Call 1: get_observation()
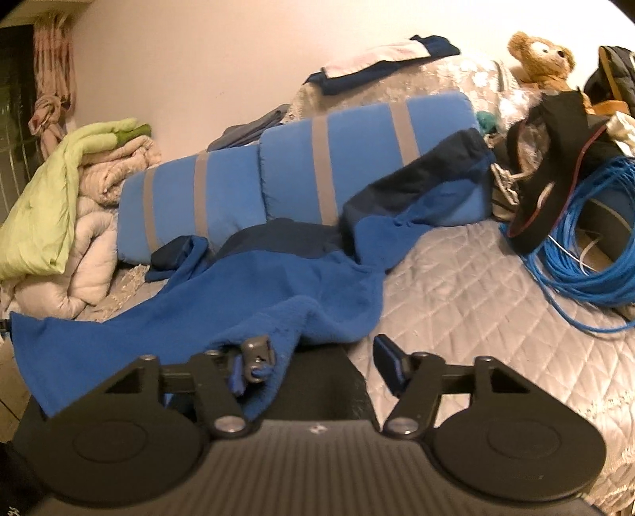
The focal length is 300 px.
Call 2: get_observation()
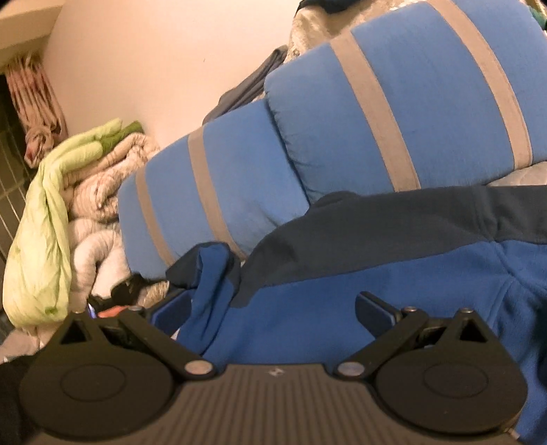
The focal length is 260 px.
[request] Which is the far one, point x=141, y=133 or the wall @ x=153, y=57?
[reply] point x=141, y=133
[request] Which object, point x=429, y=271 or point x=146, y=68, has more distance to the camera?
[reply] point x=146, y=68
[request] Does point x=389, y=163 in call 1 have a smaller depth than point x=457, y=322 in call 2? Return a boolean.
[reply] false
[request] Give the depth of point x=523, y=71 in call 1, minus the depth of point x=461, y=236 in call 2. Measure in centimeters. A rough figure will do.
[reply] 43
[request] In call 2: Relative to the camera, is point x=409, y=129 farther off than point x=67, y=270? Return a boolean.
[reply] false
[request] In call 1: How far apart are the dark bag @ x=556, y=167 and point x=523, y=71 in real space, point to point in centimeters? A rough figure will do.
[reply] 57
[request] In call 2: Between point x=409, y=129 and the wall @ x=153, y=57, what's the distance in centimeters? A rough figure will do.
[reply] 96
